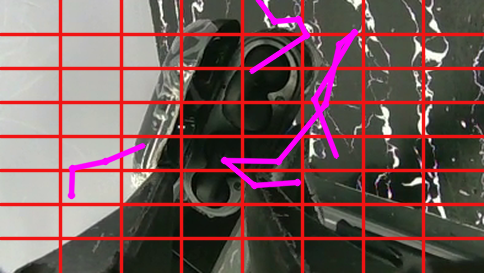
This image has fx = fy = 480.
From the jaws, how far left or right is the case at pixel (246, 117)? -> right: 0.013 m
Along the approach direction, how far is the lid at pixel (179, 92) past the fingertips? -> about 0.014 m
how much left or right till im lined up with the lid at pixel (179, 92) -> left: 0.007 m
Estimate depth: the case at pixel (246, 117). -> about 0.147 m
